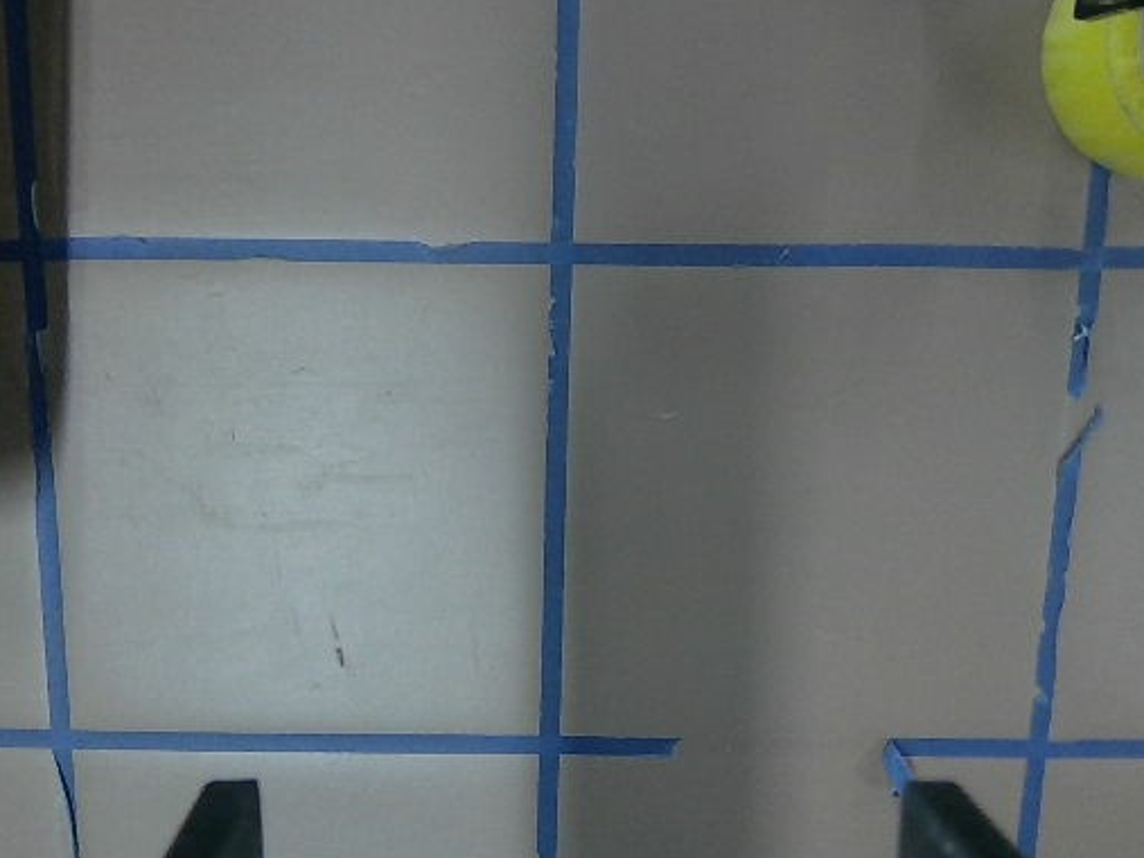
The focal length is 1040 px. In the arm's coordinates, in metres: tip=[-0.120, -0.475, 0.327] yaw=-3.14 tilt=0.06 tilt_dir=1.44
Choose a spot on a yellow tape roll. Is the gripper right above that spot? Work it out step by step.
Yellow tape roll: pixel (1113, 111)
Spot straight below the gripper: (523, 433)
Error right in the image: about 0.240 m
Error up in the image: about 0.140 m
Image right, in the arm's axes = (cos(yaw), sin(yaw)) = (cos(-3.14), sin(-3.14)) = (-1.000, -0.002)
Image up, in the arm's axes = (-sin(yaw), cos(yaw)) = (0.002, -1.000)
Move = error right * image right + error up * image up = 0.240 * (-1.000, -0.002) + 0.140 * (0.002, -1.000) = (-0.240, -0.140) m
Goal = tip + move = (-0.120, -0.475) + (-0.240, -0.140) = (-0.360, -0.615) m
Length of the move = sqrt((-0.240)^2 + (-0.140)^2) = 0.278 m
Lined up (within 0.02 m)? 0.278 >= 0.02, so no
